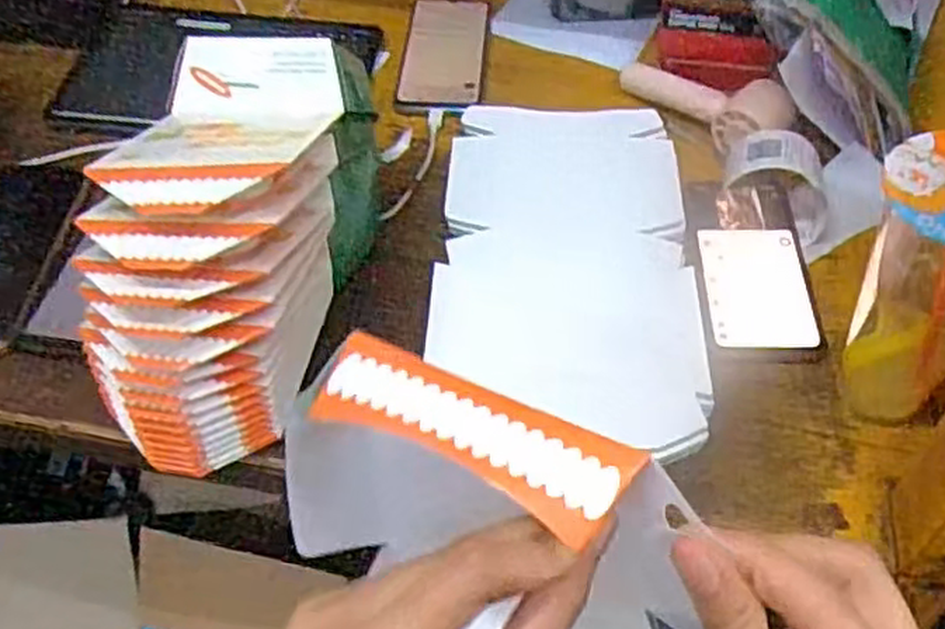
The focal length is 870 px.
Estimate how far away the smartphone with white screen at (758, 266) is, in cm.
63.0
